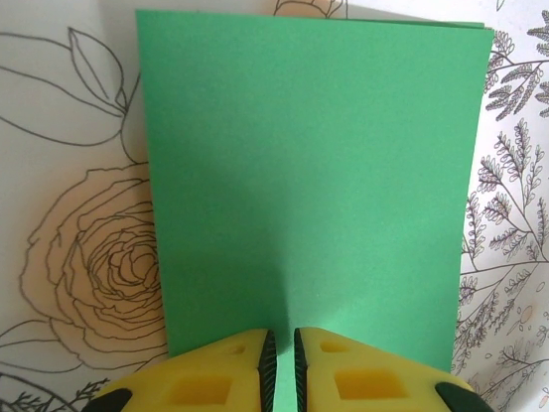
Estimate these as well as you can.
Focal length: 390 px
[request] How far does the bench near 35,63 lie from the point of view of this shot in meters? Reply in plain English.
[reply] Approximately 0.054 metres.
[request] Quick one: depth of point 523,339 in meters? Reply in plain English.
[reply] Estimated at 0.178 metres.
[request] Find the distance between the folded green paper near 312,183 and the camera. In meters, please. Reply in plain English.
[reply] Depth: 0.084 metres.
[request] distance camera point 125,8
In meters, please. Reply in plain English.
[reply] 0.058 metres or so.
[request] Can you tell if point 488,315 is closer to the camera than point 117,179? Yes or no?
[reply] no
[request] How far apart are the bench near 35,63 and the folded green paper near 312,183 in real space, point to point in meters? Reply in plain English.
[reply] My estimate is 0.054 metres.
